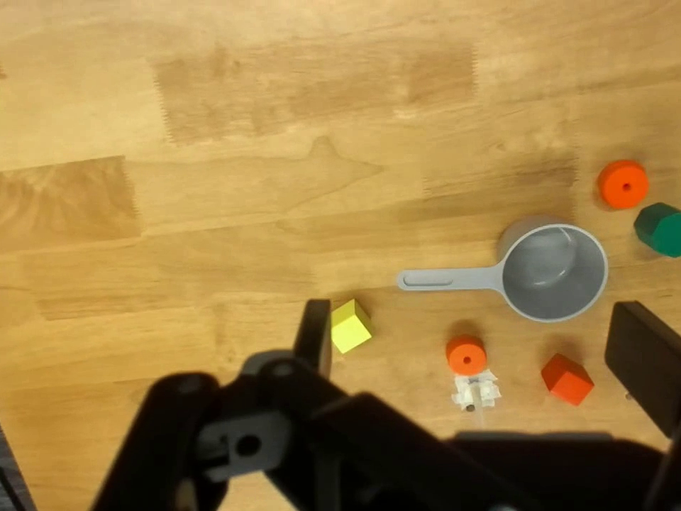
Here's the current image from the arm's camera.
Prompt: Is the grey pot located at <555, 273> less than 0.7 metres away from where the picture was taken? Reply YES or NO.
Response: YES

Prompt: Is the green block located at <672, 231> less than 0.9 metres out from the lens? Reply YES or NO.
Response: YES

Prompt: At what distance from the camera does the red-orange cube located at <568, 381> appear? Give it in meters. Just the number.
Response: 0.470

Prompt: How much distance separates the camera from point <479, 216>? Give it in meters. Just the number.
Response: 0.463

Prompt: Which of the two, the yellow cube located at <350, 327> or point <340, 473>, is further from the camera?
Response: yellow cube located at <350, 327>

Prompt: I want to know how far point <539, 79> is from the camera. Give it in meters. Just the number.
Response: 0.421

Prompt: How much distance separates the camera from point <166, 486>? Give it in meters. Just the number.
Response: 0.083

